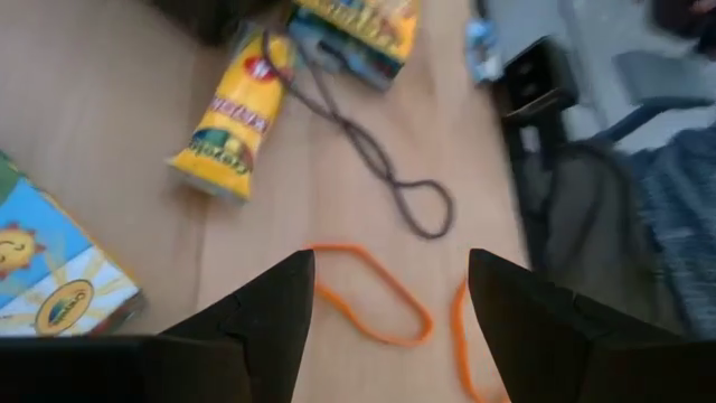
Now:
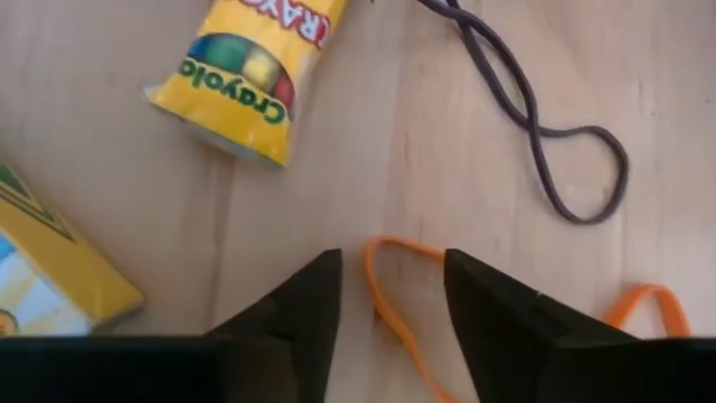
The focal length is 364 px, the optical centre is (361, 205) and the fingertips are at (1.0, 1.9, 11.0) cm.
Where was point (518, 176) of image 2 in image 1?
[388, 210]
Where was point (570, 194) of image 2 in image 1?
[421, 221]
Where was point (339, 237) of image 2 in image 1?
[281, 250]
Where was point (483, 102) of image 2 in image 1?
[362, 168]
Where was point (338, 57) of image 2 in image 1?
[270, 142]
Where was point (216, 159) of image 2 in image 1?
[195, 208]
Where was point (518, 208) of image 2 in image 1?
[392, 230]
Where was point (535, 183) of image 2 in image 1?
[399, 214]
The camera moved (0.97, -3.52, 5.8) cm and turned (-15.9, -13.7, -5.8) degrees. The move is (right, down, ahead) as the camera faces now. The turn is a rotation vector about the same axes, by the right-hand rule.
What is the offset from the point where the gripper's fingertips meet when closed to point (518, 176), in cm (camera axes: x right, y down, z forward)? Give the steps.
Same point in image 1: (388, 210)
Lens distortion: small
Corrected for the turn = (388, 210) rotated by (15.9, 13.7, 5.8) degrees = (487, 112)
Parallax in y = 112 - 176 = -64 px
Pixels from centre = 112 - 205 = -93 px
Depth = (focal length * move down - pixels from centre * move ahead) / parallax = (364 * (-3.52) - (-93) * 5.8) / (-64) = (-1281.28 - (-539.4)) / (-64) = -741.88 / (-64) = 11.6 cm
Right of the camera = (x - centre x) * depth / focal length = (518 - 361) * 11.6 / 364 = 5.0 cm
Down from the camera = (y - centre y) * depth / focal length = (176 - 205) * 11.6 / 364 = -0.9 cm
From the fingertips = (right, down, depth) - fingertips = (5.0, -0.9, 11.6) - (1.0, 1.9, 11.0) = (4.0, -2.8, 0.6) cm
Between the fingers? no
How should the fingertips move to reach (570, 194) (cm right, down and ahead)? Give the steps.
Same point in image 1: (421, 221)
Lens distortion: small
Corrected for the turn = (421, 221) rotated by (15.9, 13.7, 5.8) degrees = (522, 127)
Parallax in y = 127 - 194 = -67 px
Pixels from centre = 127 - 205 = -78 px
Depth = (focal length * move down - pixels from centre * move ahead) / parallax = (364 * (-3.52) - (-78) * 5.8) / (-67) = (-1281.28 - (-452.4)) / (-67) = -828.88 / (-67) = 12.4 cm
Right of the camera = (x - centre x) * depth / focal length = (570 - 361) * 12.4 / 364 = 7.1 cm
Down from the camera = (y - centre y) * depth / focal length = (194 - 205) * 12.4 / 364 = -0.4 cm
From the fingertips = (right, down, depth) - fingertips = (7.1, -0.4, 12.4) - (1.0, 1.9, 11.0) = (6.1, -2.3, 1.4) cm
Between the fingers? no
